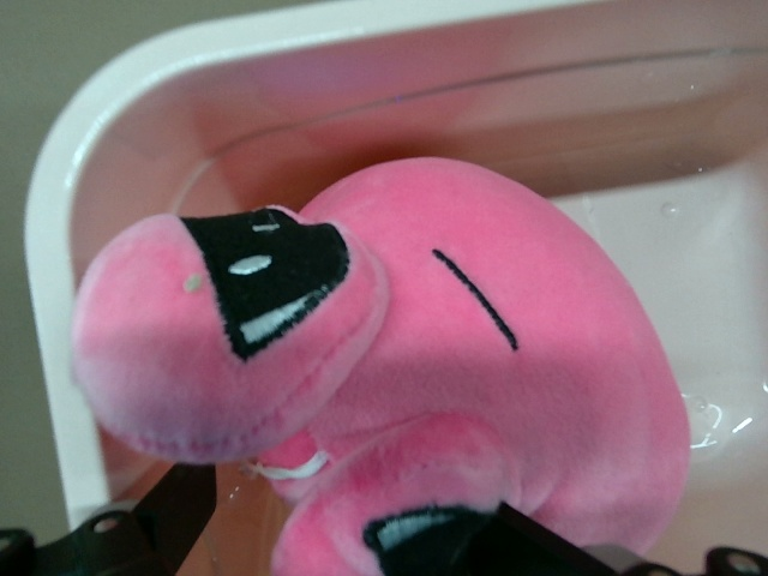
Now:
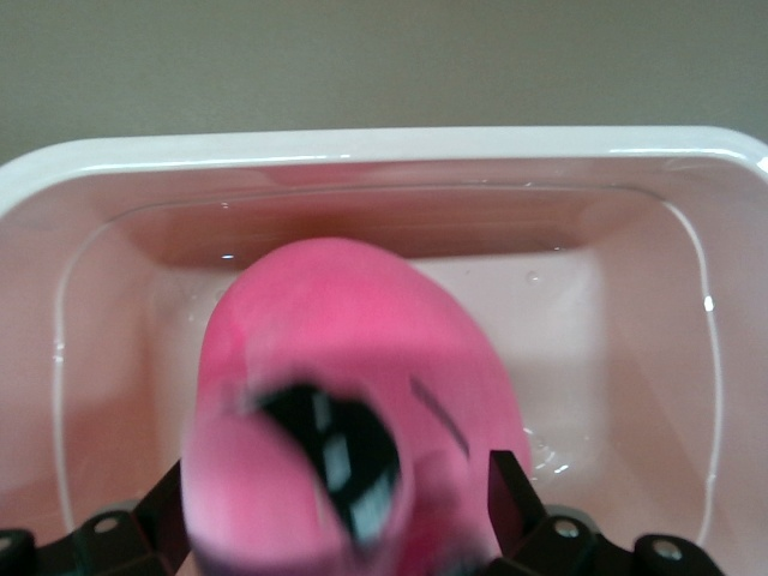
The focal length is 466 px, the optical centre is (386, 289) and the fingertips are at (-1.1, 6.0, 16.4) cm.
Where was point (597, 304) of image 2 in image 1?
[755, 230]
